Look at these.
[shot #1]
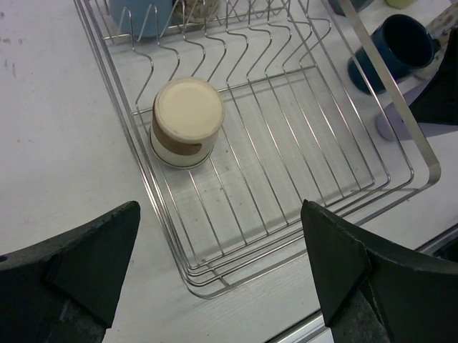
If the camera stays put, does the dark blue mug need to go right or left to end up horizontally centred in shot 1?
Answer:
left
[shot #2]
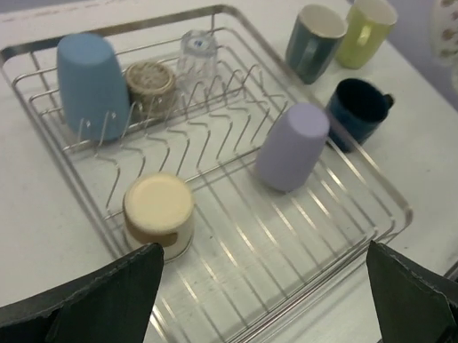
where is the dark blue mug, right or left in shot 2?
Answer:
right
